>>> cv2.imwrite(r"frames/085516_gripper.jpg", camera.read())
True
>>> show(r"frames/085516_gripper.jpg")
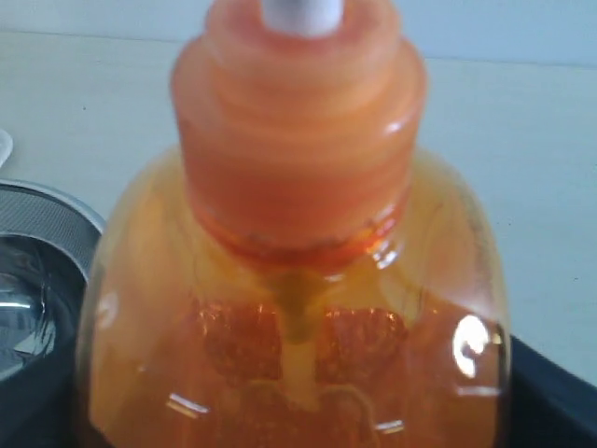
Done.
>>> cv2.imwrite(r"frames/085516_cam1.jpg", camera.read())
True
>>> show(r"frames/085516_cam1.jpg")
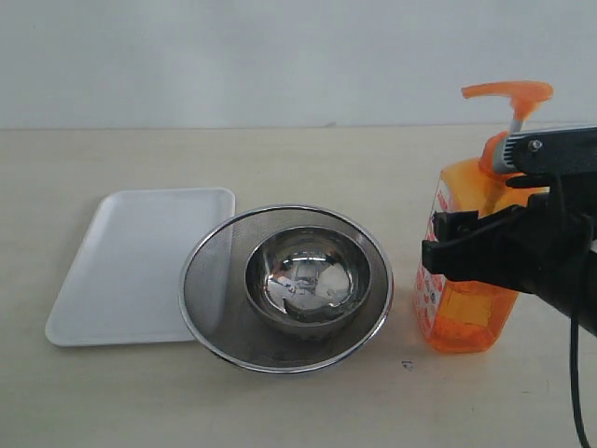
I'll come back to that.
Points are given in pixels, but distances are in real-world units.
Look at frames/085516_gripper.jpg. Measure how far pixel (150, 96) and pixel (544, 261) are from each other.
389 mm
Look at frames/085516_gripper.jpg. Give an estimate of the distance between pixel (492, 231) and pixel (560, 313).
That's roughly 72 mm.
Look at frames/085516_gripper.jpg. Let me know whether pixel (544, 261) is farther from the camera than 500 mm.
Nope
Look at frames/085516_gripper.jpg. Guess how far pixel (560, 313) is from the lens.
Pixel (560, 313) sits about 298 mm away.
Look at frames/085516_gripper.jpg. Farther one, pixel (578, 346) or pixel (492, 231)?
Pixel (492, 231) is more distant.
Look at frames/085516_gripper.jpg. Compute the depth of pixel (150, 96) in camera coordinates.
476 mm or so.
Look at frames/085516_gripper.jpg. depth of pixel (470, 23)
That's 483 mm.
